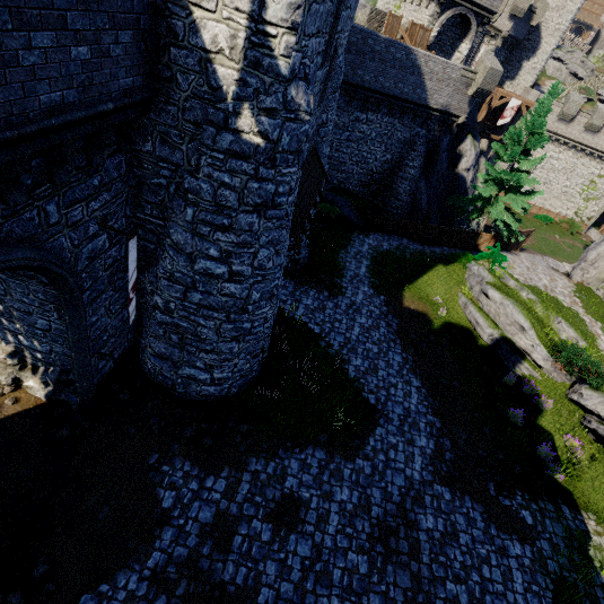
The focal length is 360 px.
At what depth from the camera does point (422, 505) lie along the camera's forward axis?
1159 centimetres

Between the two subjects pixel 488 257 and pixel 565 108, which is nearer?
pixel 488 257

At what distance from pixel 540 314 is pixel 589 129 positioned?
30838mm

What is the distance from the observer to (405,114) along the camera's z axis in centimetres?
2364

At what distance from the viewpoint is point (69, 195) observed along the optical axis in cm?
712

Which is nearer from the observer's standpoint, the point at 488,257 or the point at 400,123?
the point at 488,257

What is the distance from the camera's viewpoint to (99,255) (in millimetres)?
8933

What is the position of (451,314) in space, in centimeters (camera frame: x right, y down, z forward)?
(829, 67, 1996)

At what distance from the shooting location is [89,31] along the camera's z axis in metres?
5.49

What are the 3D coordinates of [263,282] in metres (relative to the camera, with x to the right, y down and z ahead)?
(-1.06, -0.54, 10.07)

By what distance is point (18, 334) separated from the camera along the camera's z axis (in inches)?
386

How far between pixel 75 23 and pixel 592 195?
51350 millimetres

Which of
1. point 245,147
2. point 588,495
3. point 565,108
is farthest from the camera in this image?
point 565,108

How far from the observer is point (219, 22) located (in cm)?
674

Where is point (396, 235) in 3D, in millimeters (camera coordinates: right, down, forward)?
(6931, -4882, 26174)

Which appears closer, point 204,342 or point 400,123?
point 204,342

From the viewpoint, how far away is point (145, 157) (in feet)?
28.5

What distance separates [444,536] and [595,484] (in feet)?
24.1

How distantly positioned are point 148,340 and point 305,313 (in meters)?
7.20

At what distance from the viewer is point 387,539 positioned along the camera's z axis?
1057 cm

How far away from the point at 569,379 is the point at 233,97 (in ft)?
59.3

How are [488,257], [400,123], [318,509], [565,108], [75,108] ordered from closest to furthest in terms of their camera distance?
[75,108], [318,509], [488,257], [400,123], [565,108]

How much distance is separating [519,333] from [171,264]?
16359mm
